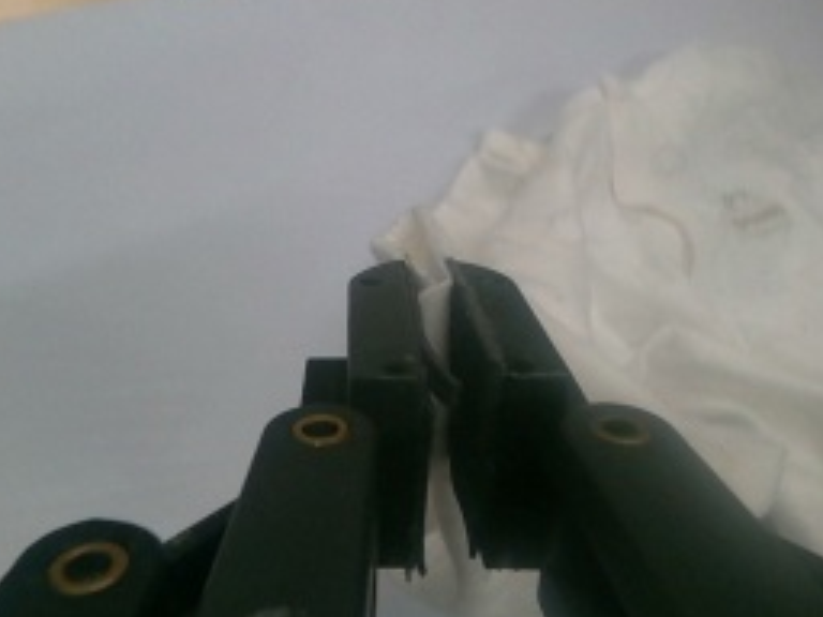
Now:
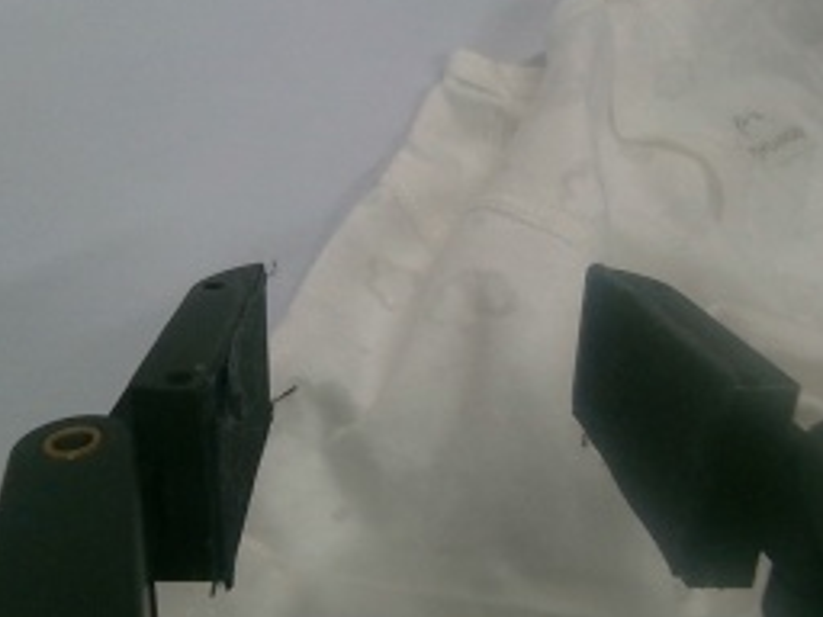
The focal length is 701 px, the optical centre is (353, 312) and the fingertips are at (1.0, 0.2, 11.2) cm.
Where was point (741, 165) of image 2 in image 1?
[717, 232]
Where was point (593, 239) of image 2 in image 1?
[571, 270]
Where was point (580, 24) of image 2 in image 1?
[580, 116]
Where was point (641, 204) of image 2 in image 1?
[628, 256]
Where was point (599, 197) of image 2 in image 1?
[578, 239]
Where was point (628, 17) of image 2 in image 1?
[625, 112]
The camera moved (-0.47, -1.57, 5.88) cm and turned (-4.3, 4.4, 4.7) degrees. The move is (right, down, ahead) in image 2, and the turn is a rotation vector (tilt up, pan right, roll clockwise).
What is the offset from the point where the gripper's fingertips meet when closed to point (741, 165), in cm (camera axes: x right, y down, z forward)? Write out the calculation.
Match in image 1: (717, 232)
Lens distortion: small
Corrected for the turn = (717, 232) rotated by (4.3, -4.4, -4.7) degrees = (646, 155)
Disparity in x = 646 − 741 = -95 px
Pixels from centre = 646 − 353 = 293 px
Depth = (focal length × move right − pixels from centre × move ahead) / disparity = (701 × (-0.47) − 293 × 5.88) / (-95) = (-329.47 − 1722.84) / (-95) = -2052.31 / (-95) = 21.6 cm
Right of the camera = (x − centre x) × depth / focal length = (741 − 353) × 21.6 / 701 = 12.0 cm
Down from the camera = (y − centre y) × depth / focal length = (165 − 312) × 21.6 / 701 = -4.5 cm
Offset = (right, down, depth) − fingertips = (12.0, -4.5, 21.6) − (1.0, 0.2, 11.2) = (11.0, -4.7, 10.4) cm
Between the fingers? no
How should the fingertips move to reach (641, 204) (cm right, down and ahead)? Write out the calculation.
Match in image 1: (628, 256)
Lens distortion: small
Corrected for the turn = (628, 256) rotated by (4.3, -4.4, -4.7) degrees = (562, 185)
Disparity in x = 562 − 641 = -79 px
Pixels from centre = 562 − 353 = 209 px
Depth = (focal length × move right − pixels from centre × move ahead) / disparity = (701 × (-0.47) − 209 × 5.88) / (-79) = (-329.47 − 1228.92) / (-79) = -1558.39 / (-79) = 19.7 cm
Right of the camera = (x − centre x) × depth / focal length = (641 − 353) × 19.7 / 701 = 8.1 cm
Down from the camera = (y − centre y) × depth / focal length = (204 − 312) × 19.7 / 701 = -3.0 cm
Offset = (right, down, depth) − fingertips = (8.1, -3.0, 19.7) − (1.0, 0.2, 11.2) = (7.1, -3.2, 8.5) cm
Between the fingers? no
